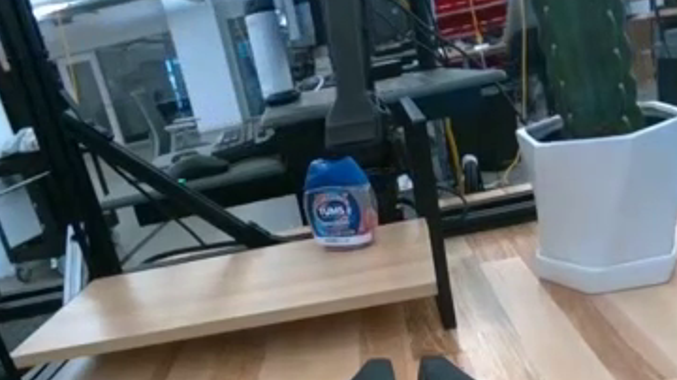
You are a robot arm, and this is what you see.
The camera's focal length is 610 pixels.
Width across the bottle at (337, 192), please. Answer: Around 0.077 meters.
